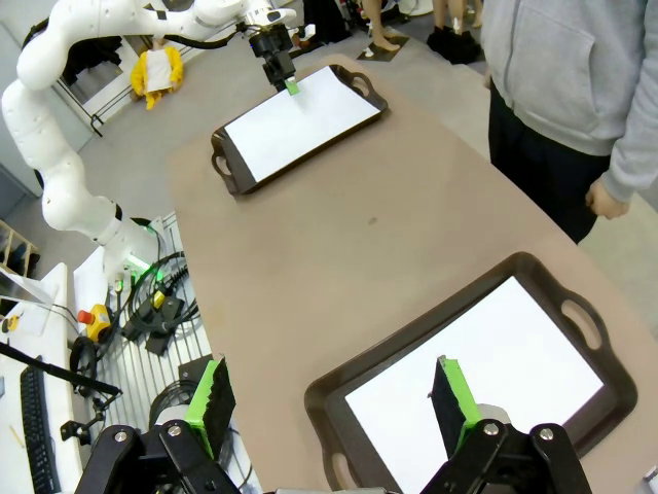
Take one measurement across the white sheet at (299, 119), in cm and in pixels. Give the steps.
Real size ≈ 31.0 cm
Edges: (240, 154), (351, 89)
Apparent size = √((351 - 240)² + (154 - 89)²) = 129 px
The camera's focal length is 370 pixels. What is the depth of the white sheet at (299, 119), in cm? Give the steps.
Distance = focal length · real size / apparent size = 370 · 31.0 / 129 = 88.9 cm
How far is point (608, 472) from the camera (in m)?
0.32
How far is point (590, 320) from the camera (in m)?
0.42
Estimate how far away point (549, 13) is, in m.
0.42
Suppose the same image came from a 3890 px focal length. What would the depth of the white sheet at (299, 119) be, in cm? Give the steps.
Distance = focal length · real size / apparent size = 3890 · 31.0 / 129 = 934.8 cm
